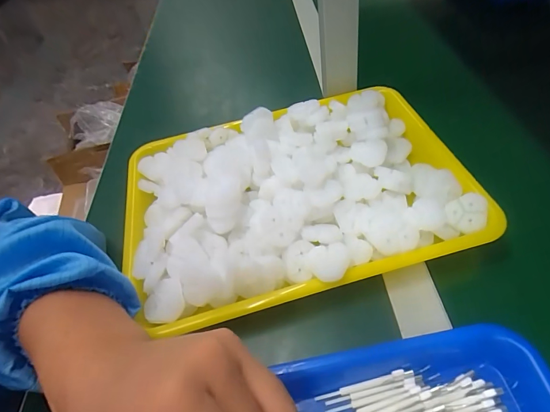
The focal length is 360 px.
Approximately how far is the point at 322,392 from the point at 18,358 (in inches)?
8.09

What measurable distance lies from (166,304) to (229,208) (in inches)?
3.85

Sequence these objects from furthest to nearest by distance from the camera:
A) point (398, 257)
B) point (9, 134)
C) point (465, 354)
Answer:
point (9, 134) → point (398, 257) → point (465, 354)

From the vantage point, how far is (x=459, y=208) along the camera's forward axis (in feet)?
1.027

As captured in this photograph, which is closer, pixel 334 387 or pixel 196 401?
pixel 196 401

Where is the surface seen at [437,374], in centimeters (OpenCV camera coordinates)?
(11.3, 11.8, 24.2)

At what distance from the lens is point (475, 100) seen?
87.9cm

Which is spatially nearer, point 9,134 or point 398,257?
point 398,257

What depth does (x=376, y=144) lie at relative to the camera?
360 mm

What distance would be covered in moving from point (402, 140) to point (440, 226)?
0.133 m

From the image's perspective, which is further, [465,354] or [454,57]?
[454,57]

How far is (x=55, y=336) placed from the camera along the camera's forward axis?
220 mm

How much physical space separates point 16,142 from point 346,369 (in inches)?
70.47

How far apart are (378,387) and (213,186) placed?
0.742 ft

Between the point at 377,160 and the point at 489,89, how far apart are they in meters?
0.641

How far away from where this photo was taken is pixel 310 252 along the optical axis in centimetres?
30.6

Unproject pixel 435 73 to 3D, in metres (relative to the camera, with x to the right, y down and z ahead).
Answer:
(0.448, -0.369, 0.972)

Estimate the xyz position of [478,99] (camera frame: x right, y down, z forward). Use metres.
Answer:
(0.504, -0.265, 0.858)

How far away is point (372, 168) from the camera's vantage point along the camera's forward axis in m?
0.349

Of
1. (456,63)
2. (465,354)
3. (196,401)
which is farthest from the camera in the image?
(456,63)

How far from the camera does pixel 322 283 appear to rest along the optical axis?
0.281m

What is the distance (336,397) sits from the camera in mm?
248

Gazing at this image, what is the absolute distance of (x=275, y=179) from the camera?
34.1 centimetres
